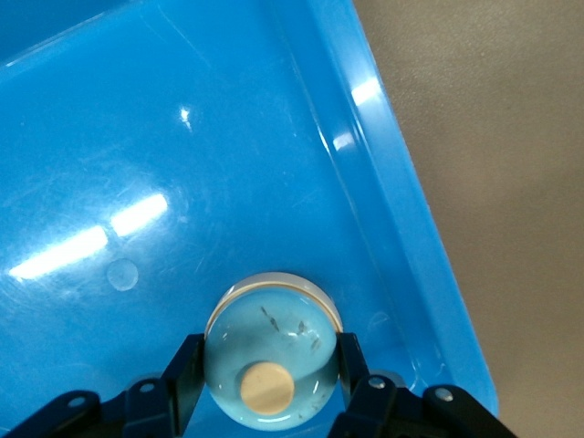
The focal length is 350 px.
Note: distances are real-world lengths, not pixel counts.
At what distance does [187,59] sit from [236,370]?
0.130 meters

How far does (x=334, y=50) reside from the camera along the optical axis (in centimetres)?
12.4

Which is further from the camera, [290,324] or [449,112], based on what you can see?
[449,112]

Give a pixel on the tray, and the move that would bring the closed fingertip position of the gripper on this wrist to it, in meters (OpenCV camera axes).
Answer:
(182,136), offset (-0.039, -0.097, -0.006)

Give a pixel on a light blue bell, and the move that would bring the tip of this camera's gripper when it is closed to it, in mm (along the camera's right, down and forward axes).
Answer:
(273, 358), offset (3, -9, -34)

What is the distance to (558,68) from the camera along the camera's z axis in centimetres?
15.2

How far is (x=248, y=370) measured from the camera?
0.129 meters

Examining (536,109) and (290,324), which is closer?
(290,324)

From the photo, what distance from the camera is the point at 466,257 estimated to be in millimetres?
165

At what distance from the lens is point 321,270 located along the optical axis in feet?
0.537

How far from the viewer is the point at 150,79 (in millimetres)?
155

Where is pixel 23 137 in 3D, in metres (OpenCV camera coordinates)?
(-0.124, -0.038, 0.160)

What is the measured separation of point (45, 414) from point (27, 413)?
0.381 feet

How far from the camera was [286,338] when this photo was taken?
0.435 feet

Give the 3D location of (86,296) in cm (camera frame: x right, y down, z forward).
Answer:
(-10.1, 3.7, 17.1)

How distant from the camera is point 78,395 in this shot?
10.5cm

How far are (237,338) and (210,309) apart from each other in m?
0.041

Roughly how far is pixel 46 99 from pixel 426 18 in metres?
0.172
